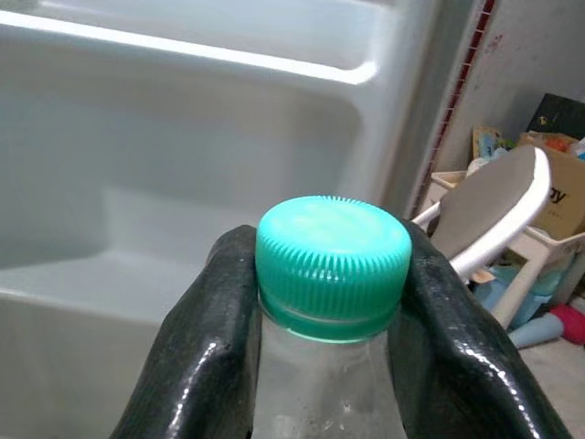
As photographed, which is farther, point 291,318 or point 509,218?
point 509,218

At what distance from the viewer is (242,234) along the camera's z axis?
0.08 m

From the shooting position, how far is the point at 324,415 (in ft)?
0.29

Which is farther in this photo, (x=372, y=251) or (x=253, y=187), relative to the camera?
(x=253, y=187)

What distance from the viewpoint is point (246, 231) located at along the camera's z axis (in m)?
0.08

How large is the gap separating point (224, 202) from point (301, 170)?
75 millimetres

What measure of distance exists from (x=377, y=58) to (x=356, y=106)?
29mm

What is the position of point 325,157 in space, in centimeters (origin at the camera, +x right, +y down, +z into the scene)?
(2.4, -4.1, 26.4)

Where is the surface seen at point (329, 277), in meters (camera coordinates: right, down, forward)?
(0.006, 0.011, 0.064)

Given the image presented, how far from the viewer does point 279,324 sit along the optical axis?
71 millimetres

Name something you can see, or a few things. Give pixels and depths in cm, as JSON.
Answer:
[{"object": "turquoise ribbed cap", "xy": [331, 261], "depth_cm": 6.4}]

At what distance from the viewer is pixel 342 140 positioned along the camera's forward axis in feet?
0.80

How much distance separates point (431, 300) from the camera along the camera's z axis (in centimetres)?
6.3

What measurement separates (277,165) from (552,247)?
1150 mm

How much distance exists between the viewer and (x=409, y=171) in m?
0.23

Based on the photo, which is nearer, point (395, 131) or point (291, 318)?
point (291, 318)

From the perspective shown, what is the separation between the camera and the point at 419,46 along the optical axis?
0.640 feet
